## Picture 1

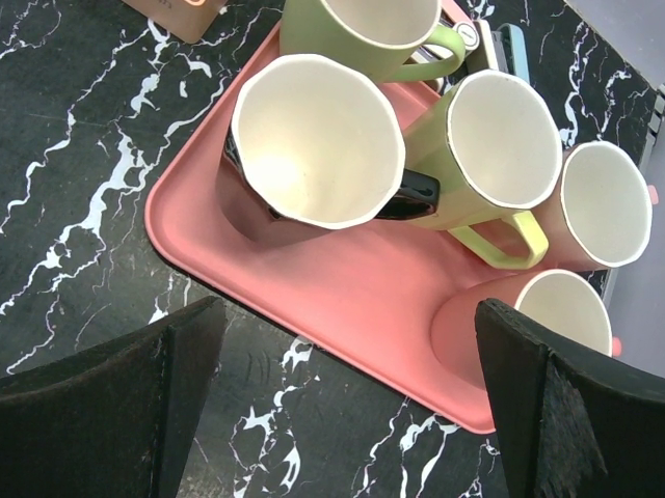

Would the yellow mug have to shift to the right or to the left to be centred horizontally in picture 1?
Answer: Left
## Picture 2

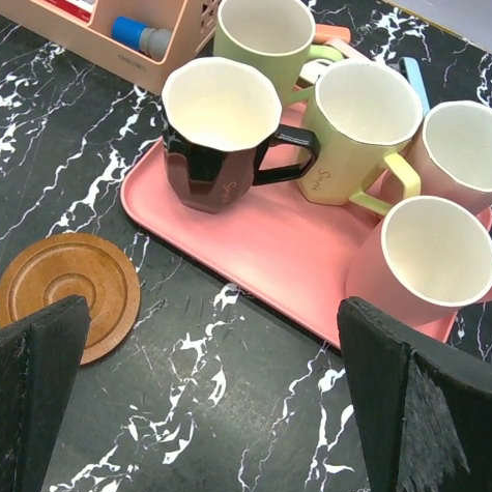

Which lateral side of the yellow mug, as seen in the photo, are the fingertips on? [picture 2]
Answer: Left
